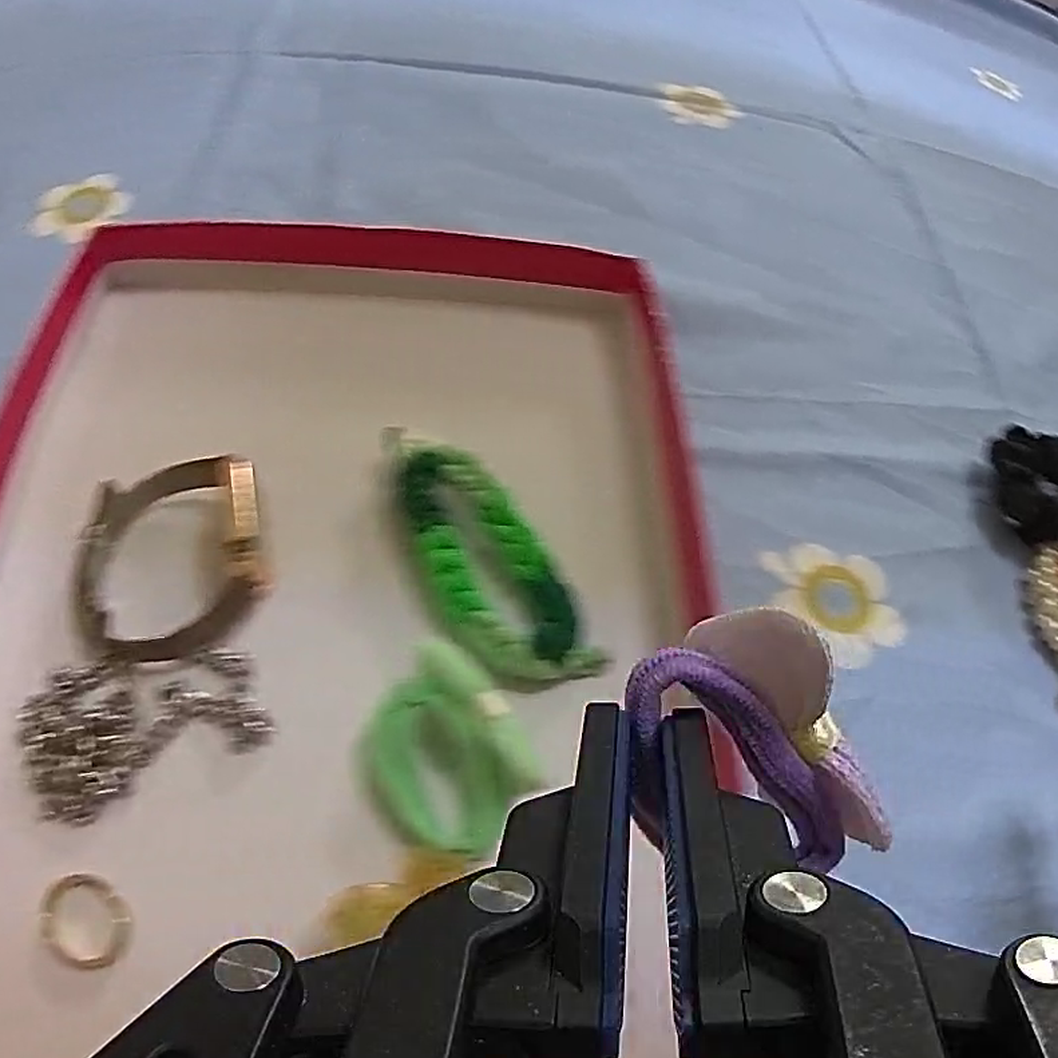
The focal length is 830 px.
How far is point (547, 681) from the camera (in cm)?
22.2
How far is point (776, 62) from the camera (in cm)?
47.4
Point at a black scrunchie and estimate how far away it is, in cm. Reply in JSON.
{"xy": [1046, 490], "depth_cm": 29.6}
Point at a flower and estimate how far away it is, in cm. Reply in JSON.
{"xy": [837, 591], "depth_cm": 26.6}
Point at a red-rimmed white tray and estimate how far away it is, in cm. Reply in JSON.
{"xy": [183, 339], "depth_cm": 25.4}
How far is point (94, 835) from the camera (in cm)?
16.3
